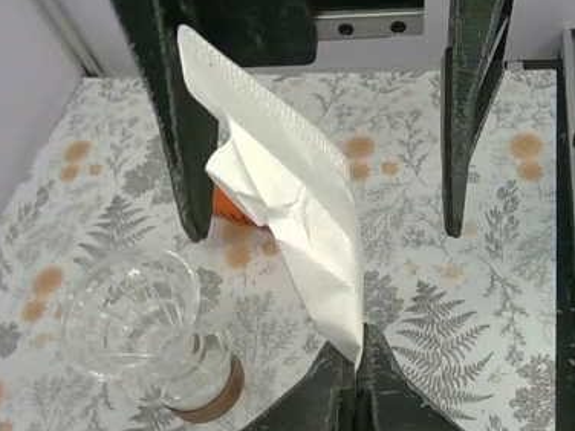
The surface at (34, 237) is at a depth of 809 millimeters.
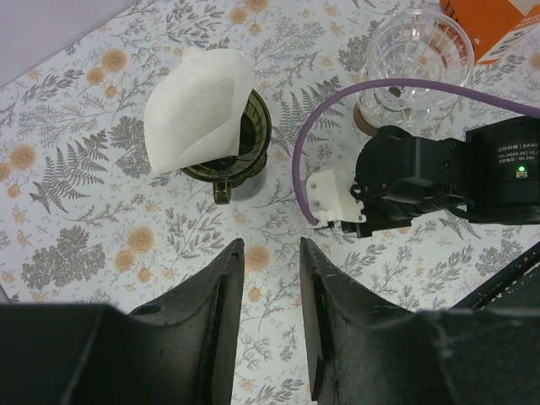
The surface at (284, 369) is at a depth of 491 millimeters.
